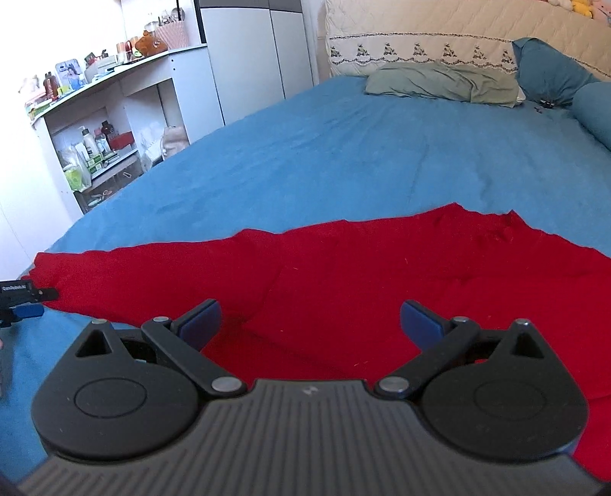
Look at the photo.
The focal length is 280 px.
**The point at (130, 137) — depth (meters)? Round it.**
0.90 meters.

**what depth is the red garment at (363, 275) at
Give it in meters. Round it.**
0.24 meters.

**Please report the distance between the lens and the grey-green pillow. Give it in meters. Round it.**
0.86 meters.

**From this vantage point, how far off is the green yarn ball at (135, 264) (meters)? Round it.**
I can't tell, because I don't see any green yarn ball.

**What's the distance from my viewpoint to the white wardrobe (meters)? Round it.**
1.02 meters.

**What's the camera depth reading for the cream quilted headboard at (438, 41) (meters)? Round it.**
1.06 meters.

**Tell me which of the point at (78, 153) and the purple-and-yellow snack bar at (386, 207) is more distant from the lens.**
No purple-and-yellow snack bar in view, so I can't say.

